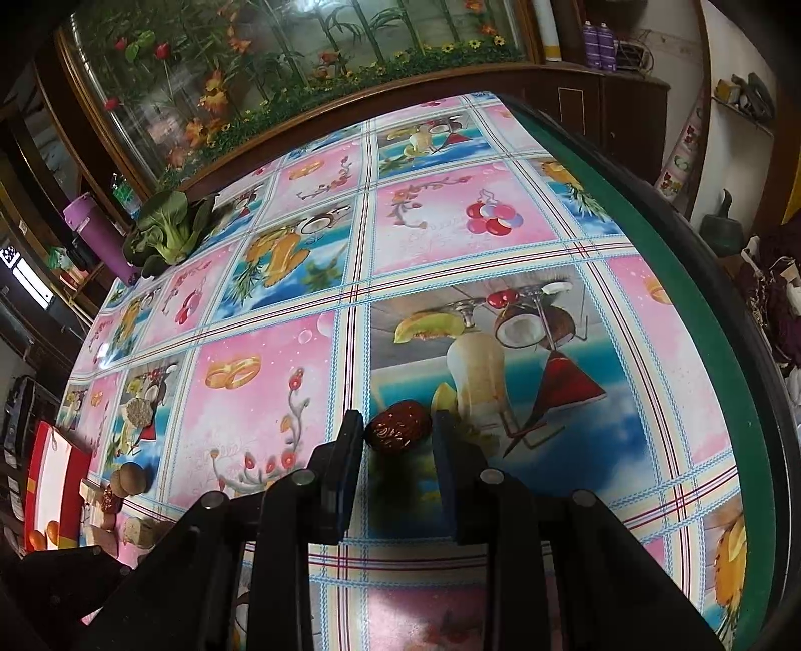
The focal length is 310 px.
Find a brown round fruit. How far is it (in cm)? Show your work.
Location: (401, 423)
Opposite edges: (371, 446), (426, 409)
Apparent size = sqrt((426 - 371)^2 + (446 - 409)^2) = 66 px
Real size: about 2.8 cm
Distance = focal length * real size / apparent size = 310 * 2.8 / 66 = 13.2 cm
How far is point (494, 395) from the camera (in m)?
0.125
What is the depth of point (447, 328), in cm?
15.2
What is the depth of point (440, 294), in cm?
16.6
